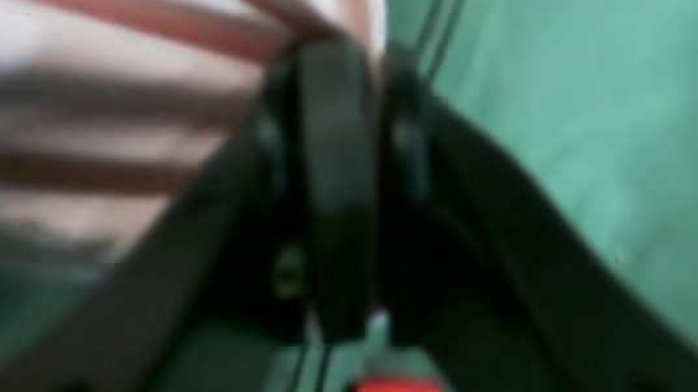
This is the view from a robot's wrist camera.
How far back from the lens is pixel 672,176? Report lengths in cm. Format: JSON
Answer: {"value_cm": 23.4}
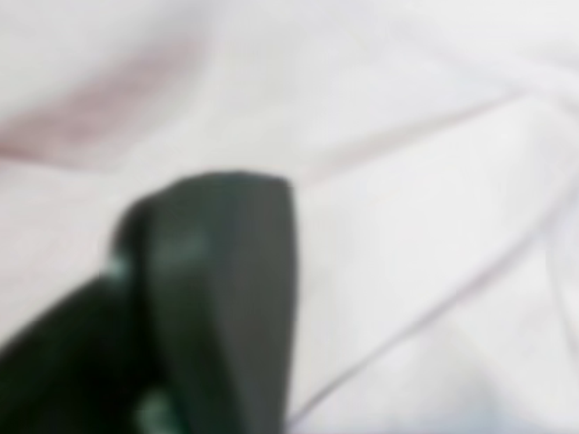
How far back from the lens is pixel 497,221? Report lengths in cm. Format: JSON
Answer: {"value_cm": 18.2}
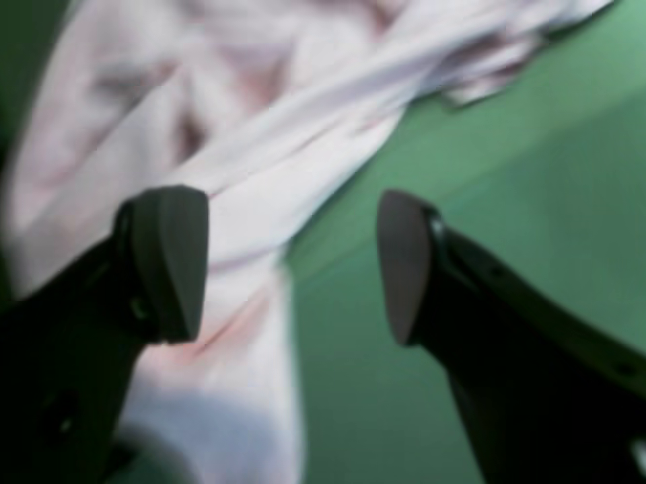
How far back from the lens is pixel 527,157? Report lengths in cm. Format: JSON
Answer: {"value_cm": 28.8}
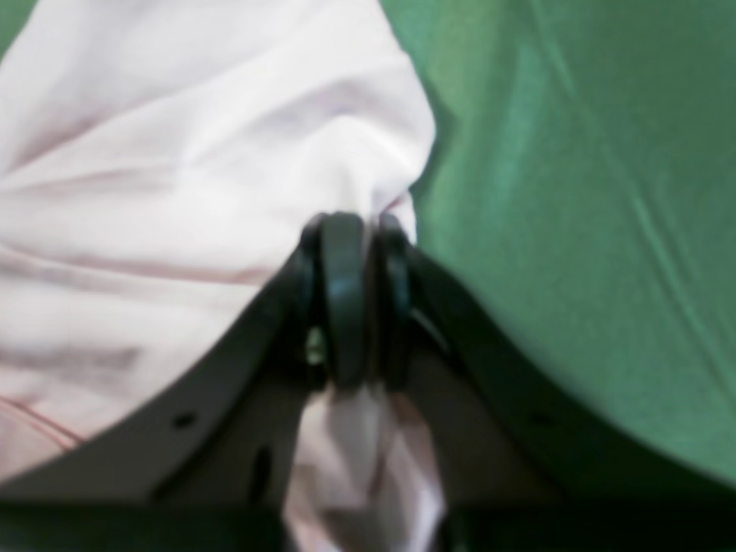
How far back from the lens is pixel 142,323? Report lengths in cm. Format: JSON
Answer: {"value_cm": 12.4}
